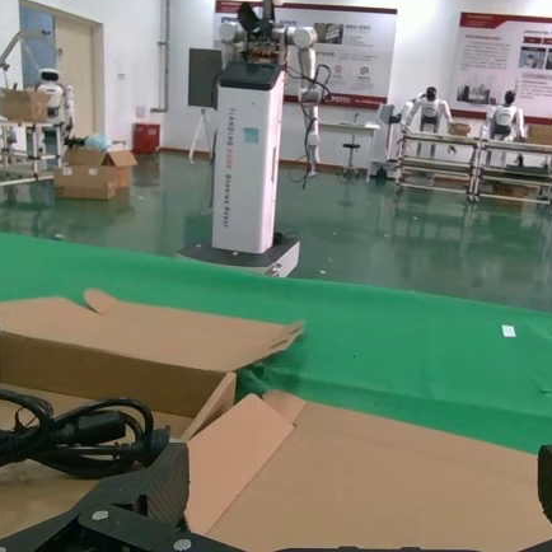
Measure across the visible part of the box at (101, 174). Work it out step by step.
True span ≈ 73.0 cm
Endpoints: (55, 171), (130, 176)
Apparent span = √((130 - 55)² + (176 - 171)²) = 75 px
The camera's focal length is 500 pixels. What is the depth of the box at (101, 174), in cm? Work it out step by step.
Depth = focal length · true span / apparent span = 500 · 73.0 / 75 = 486.7 cm
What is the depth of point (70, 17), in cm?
574.1
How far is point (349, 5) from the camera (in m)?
6.22
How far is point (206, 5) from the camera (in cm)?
665.4
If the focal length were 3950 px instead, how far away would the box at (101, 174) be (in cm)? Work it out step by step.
Depth = focal length · true span / apparent span = 3950 · 73.0 / 75 = 3844.7 cm
